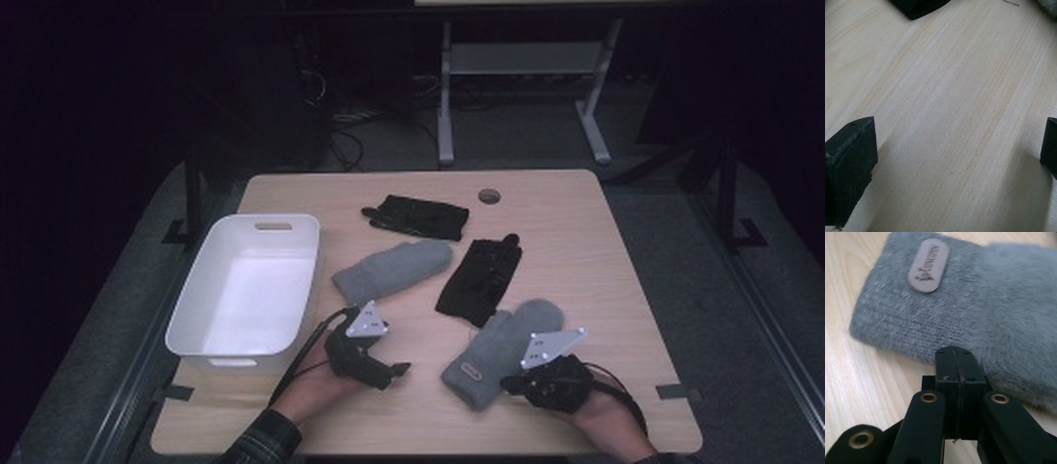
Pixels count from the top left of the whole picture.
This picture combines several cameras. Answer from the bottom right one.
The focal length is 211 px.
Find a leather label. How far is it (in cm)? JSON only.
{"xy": [928, 265], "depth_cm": 12.6}
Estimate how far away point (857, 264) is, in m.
0.16
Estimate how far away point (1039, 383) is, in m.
0.10
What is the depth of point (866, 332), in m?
0.12
